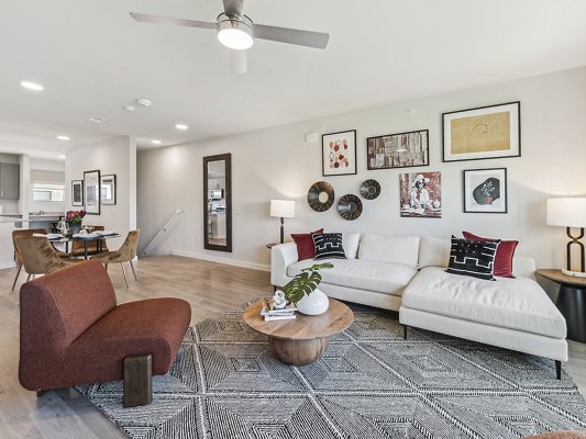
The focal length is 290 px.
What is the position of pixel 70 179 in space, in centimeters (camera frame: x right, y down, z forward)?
(-545, -99, 707)

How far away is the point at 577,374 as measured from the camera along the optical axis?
1992 millimetres

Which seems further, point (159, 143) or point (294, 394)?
point (159, 143)

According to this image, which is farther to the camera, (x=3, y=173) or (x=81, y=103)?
(x=3, y=173)

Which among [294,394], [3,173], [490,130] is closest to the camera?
[294,394]

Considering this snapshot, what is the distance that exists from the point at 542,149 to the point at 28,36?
4871 mm

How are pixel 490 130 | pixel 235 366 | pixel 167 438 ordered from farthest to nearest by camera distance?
pixel 490 130 > pixel 235 366 > pixel 167 438

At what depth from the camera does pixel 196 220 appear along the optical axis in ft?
20.4

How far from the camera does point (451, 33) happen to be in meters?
2.26

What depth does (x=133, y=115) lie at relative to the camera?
172 inches

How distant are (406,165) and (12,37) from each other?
409cm

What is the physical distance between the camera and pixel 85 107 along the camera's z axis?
13.1ft

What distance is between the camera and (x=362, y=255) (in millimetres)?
3697

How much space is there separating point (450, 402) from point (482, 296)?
89cm

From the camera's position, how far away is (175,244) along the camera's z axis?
262 inches

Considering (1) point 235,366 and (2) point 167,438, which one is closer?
(2) point 167,438

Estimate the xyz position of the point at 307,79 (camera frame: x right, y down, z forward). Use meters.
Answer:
(0.16, -1.54, 3.12)

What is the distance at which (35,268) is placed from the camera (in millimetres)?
3538

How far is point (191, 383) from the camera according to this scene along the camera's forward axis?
75.6 inches

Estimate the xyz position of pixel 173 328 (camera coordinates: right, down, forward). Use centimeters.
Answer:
(-78, 71, 187)

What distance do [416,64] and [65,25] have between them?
2991 millimetres

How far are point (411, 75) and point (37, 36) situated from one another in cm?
339

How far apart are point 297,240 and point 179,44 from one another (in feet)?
8.14
